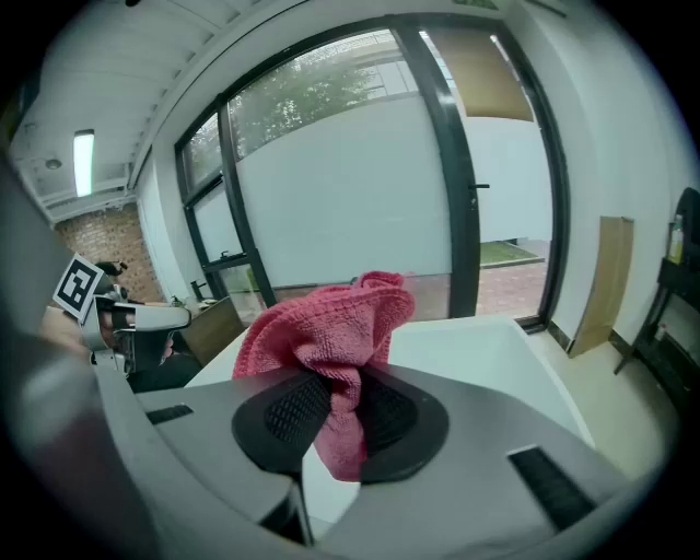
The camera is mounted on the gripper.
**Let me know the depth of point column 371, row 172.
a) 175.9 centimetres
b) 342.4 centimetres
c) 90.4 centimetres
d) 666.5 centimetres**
c

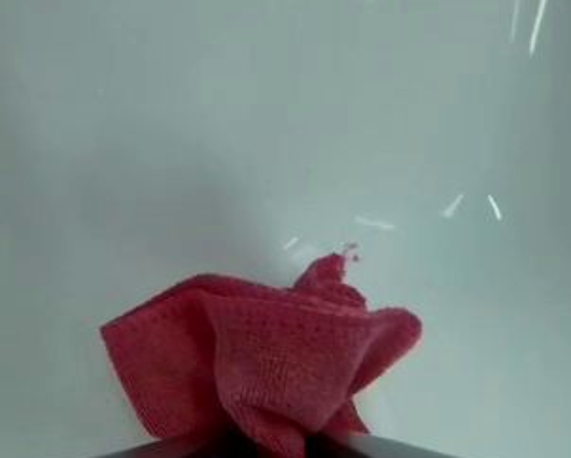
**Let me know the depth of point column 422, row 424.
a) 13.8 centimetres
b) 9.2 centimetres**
a

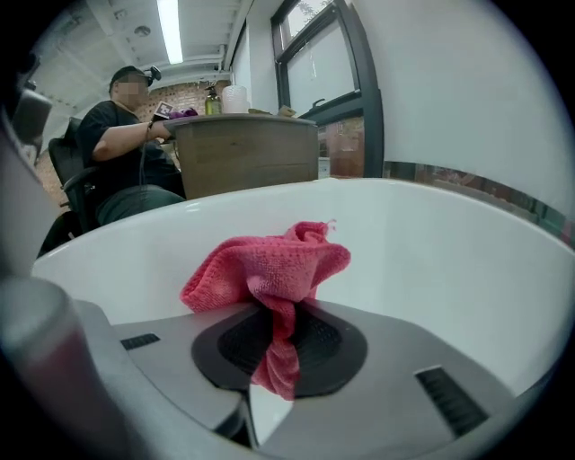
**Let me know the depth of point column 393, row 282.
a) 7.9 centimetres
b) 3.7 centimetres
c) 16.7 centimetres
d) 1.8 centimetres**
c

